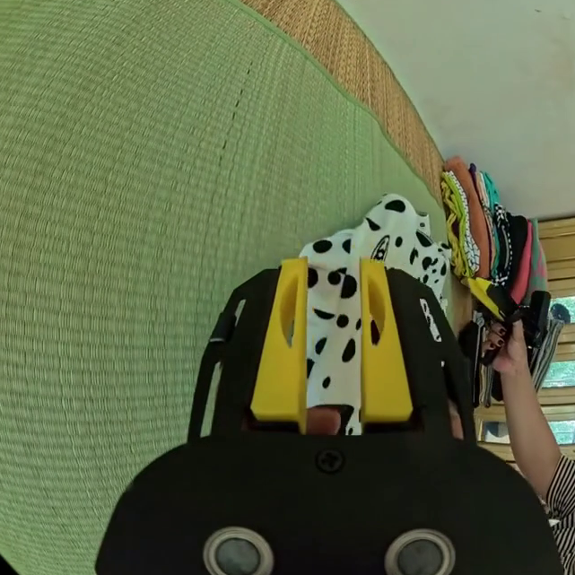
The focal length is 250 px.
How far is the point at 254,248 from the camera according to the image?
0.658ft

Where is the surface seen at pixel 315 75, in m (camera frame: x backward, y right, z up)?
(-0.254, 0.025, 0.271)

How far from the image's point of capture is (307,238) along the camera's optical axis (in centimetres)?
24.4

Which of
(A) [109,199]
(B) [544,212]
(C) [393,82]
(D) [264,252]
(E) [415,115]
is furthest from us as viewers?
(B) [544,212]

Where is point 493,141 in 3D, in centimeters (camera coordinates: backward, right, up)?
(-56.8, 68.0, 49.4)

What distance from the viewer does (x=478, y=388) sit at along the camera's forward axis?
0.815 metres

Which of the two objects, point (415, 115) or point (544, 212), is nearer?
point (415, 115)

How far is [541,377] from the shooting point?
0.660m

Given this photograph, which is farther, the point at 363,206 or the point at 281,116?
the point at 363,206

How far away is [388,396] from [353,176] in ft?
0.973

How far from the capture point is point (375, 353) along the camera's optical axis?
7.6cm

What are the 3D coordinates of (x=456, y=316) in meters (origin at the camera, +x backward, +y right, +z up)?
(-0.704, 0.546, -0.103)

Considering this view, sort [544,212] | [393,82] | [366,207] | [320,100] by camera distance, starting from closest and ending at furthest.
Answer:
[320,100], [366,207], [393,82], [544,212]

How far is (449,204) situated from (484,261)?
20.8cm

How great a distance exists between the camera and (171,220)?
0.158 meters

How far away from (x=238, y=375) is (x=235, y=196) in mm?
151

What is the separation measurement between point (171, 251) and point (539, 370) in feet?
4.199

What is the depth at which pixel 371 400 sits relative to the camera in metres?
0.065

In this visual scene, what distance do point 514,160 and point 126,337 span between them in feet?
3.823

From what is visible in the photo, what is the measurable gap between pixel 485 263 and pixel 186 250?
0.778 metres

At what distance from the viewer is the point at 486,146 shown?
603 millimetres

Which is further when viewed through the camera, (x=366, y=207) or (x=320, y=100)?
(x=366, y=207)

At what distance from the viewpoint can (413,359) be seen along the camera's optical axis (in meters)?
0.072
